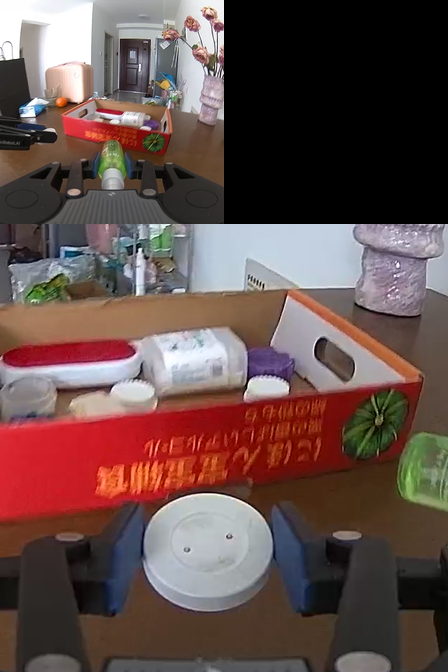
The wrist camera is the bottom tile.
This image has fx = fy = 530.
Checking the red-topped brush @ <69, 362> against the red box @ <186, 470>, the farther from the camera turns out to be the red-topped brush.
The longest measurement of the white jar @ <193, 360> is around 4 in.
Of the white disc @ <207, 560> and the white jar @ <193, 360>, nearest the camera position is the white disc.
